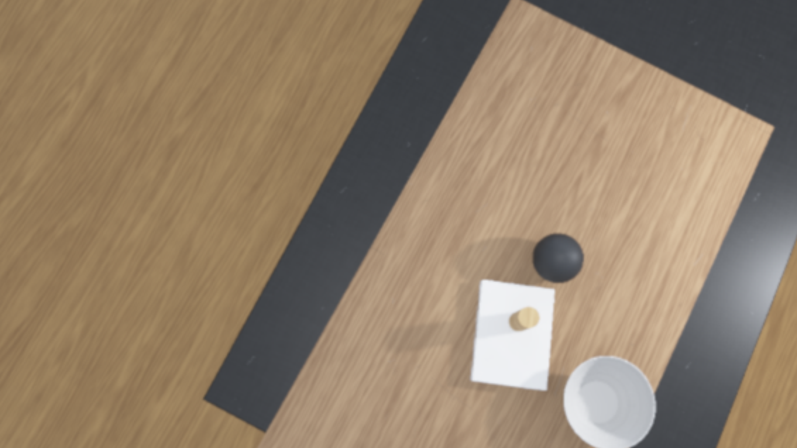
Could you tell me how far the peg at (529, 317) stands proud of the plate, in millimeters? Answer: 52
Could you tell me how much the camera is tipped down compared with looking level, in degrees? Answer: 77
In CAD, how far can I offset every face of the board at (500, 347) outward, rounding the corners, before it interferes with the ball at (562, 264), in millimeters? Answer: 8
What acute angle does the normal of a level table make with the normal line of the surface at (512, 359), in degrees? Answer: 0
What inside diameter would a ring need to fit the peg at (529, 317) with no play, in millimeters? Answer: 23
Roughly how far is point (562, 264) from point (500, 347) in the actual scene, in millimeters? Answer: 115
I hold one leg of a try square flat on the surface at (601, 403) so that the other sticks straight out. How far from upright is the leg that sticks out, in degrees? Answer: 0
